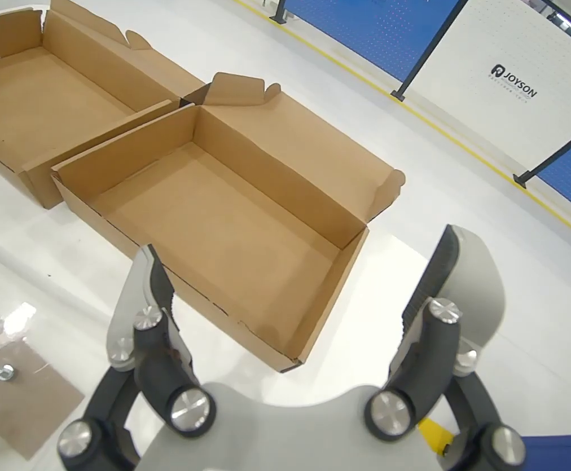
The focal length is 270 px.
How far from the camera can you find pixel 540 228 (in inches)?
90.48

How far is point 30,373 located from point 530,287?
2480 mm

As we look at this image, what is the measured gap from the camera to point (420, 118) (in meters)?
2.660

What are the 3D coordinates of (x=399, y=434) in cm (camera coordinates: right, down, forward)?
(2.3, 4.0, 5.3)

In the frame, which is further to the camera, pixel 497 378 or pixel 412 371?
pixel 497 378

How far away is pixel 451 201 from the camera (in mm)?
2017

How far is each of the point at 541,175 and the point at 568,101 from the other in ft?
2.362

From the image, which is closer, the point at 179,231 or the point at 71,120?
the point at 179,231

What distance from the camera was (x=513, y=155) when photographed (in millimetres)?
2525

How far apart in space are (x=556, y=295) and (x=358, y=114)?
2014 millimetres

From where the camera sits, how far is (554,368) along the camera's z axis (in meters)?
1.459

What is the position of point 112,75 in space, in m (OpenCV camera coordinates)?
(-0.278, -0.259, 0.416)

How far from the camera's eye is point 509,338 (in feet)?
4.794

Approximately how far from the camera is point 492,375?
129.2cm

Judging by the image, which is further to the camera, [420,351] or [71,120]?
[71,120]

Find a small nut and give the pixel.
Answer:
(4, 372)

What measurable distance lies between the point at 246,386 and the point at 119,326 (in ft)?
0.786

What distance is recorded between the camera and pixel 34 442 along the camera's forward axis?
0.680 feet
